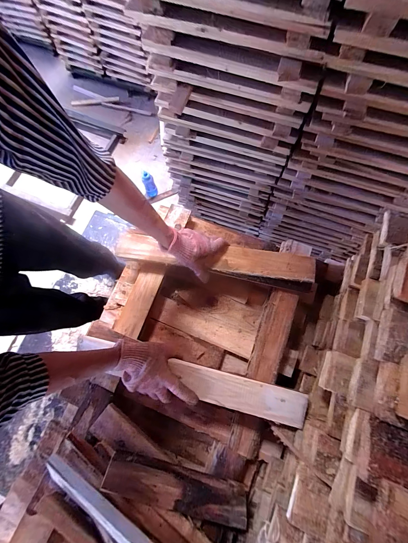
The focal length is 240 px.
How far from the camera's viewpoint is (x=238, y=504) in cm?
45.2

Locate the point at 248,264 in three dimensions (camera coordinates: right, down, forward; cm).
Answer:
(10.8, -1.7, 56.7)

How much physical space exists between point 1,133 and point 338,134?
2.643ft

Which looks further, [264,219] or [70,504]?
[264,219]

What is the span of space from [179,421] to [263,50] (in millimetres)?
901

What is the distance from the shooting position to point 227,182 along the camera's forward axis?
42.89 inches

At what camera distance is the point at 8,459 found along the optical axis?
970mm

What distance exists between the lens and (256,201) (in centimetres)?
115.0

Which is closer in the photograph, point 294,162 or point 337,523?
point 337,523

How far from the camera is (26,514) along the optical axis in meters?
0.488

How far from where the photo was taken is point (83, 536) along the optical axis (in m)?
0.429

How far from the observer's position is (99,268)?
2.153ft

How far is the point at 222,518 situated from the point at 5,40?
708mm

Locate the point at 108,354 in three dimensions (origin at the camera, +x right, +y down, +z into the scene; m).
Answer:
(-0.175, 0.152, 0.431)

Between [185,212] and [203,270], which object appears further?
[185,212]

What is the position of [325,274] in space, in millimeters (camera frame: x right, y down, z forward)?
(341, 9, 661)

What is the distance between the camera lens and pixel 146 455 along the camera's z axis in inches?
18.67

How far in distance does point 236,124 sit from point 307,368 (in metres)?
0.776

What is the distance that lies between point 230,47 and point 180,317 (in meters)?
0.686

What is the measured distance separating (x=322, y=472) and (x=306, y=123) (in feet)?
2.703

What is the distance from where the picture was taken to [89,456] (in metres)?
0.465

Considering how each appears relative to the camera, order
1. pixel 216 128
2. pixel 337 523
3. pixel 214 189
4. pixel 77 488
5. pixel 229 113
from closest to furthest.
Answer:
pixel 337 523
pixel 77 488
pixel 229 113
pixel 216 128
pixel 214 189

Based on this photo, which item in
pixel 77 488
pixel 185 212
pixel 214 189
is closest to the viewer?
pixel 77 488
